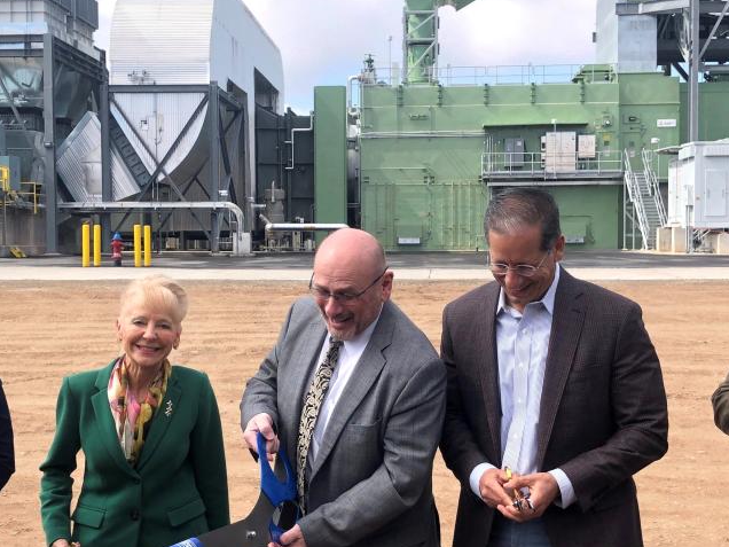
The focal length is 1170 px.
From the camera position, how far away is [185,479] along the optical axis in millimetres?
3559

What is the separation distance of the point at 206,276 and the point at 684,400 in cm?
1617

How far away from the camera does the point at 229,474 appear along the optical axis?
27.3 ft

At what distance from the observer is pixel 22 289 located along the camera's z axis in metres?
22.4

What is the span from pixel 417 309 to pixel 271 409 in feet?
50.4

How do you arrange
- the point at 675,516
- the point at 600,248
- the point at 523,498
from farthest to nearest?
the point at 600,248
the point at 675,516
the point at 523,498

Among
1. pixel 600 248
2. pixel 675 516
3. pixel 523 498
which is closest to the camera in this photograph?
pixel 523 498

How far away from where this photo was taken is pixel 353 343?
135 inches

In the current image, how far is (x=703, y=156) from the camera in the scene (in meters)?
40.2

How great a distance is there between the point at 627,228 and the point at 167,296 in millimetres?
47347

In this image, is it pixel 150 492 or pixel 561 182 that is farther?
pixel 561 182

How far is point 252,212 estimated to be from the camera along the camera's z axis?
48398 mm

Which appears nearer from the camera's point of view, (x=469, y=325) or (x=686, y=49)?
(x=469, y=325)

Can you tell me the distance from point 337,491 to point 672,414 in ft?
24.8

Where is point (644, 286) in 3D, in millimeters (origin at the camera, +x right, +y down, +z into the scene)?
(5559, 259, 23261)

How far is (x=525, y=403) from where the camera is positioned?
3.39 metres

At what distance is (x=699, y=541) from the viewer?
6.61m

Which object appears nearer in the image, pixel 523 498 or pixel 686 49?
pixel 523 498

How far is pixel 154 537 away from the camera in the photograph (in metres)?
3.47

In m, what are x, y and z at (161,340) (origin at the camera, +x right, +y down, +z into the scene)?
(-0.59, 0.19, 3.39)

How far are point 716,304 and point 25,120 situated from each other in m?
29.0

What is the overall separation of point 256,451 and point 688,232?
131 feet

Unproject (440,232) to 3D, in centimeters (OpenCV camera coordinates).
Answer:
(325, -175, 4998)
